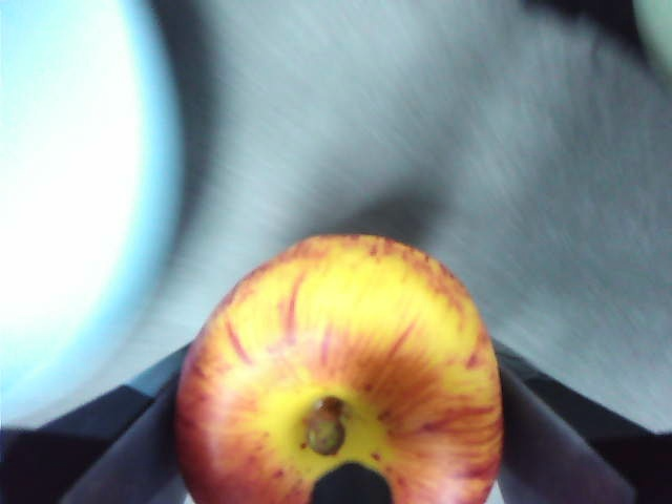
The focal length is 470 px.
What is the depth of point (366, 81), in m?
0.157
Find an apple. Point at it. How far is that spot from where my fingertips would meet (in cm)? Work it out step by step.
Where the fingertips would meet: at (343, 341), depth ≈ 13.4 cm
Apple: at (349, 352), depth ≈ 8.3 cm
Forward = object depth − fingertip depth = 8.3 − 13.4 = -5.1 cm
Right of the fingertips ≈ 0.1 cm
Down from the fingertips ≈ -0.8 cm
Total distance = √(forward² + right² + down²) = √((-5.1)² + 0.1² + (-0.8)²) = 5.2 cm
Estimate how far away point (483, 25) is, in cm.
15.4
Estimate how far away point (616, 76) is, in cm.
15.6
